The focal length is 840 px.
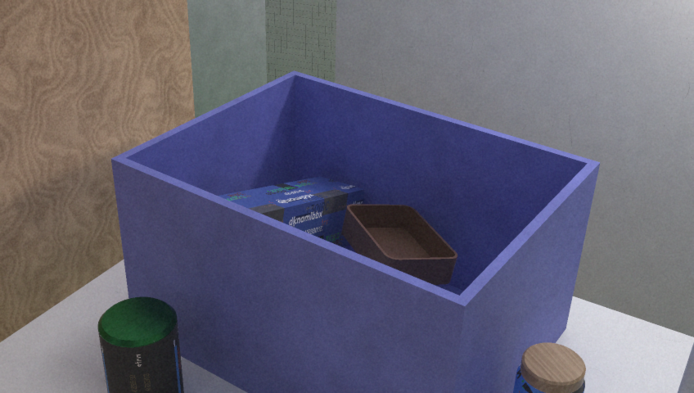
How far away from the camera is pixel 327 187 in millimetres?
1028

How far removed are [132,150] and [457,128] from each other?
1.159 feet

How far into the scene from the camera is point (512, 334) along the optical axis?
31.35 inches

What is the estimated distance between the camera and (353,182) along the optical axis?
42.01 inches

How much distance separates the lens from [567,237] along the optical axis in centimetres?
85.4

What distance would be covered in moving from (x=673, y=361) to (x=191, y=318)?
1.748ft

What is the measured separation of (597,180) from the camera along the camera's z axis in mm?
1278

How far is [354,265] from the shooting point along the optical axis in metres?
0.707

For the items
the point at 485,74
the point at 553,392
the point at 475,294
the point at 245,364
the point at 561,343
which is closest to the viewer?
the point at 475,294

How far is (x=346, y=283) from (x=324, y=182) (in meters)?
0.343

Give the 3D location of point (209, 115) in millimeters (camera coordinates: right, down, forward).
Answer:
(-153, -90, 940)

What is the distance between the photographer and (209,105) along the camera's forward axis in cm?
218.6

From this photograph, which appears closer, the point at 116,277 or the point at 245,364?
the point at 245,364

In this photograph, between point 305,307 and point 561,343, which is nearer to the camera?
point 305,307

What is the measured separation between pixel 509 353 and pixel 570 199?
161mm

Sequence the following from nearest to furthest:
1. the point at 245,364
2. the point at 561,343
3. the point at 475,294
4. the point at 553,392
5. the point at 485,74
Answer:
the point at 475,294 → the point at 553,392 → the point at 245,364 → the point at 561,343 → the point at 485,74

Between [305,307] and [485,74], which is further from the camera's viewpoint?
[485,74]

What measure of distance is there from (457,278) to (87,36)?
0.542 meters

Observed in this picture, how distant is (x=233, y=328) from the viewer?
0.844 meters

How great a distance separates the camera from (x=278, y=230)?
74.4cm

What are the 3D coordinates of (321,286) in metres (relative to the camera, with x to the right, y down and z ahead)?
(-0.023, 0.079, 0.742)

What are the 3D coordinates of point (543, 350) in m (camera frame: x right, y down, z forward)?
(0.183, 0.143, 0.782)

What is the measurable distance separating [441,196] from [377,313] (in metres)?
0.309
